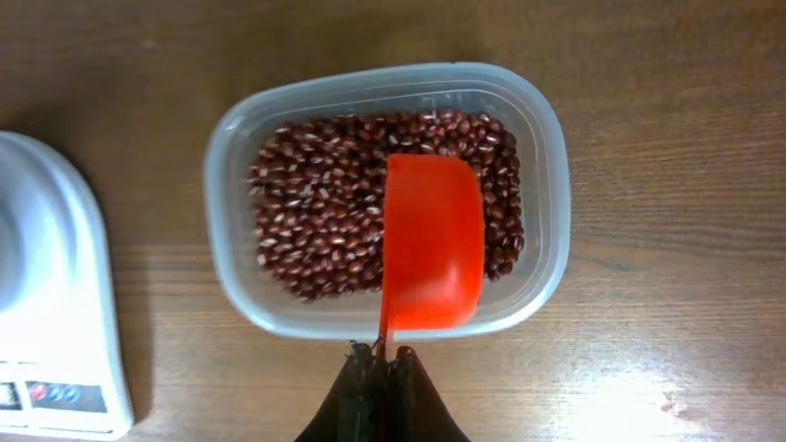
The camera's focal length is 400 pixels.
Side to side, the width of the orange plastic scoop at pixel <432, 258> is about 29 millimeters.
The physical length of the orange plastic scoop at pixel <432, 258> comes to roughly 54 millimeters.
